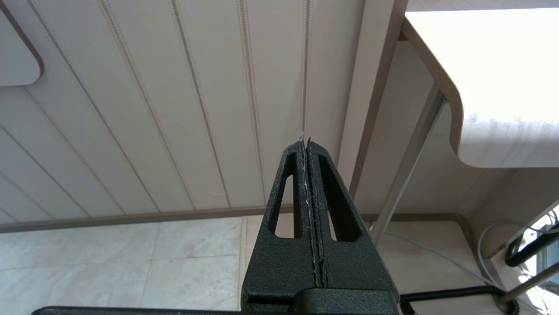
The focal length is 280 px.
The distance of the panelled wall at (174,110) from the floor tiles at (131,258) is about 57.6 cm.
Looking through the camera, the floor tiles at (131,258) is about 96.3 cm away.
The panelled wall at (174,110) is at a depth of 70.8 cm.
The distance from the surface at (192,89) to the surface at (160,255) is 60.4 cm.
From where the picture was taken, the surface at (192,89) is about 66.4 cm away.
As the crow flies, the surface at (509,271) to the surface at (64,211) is 154.2 cm.
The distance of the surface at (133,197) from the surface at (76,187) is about 17.7 cm.
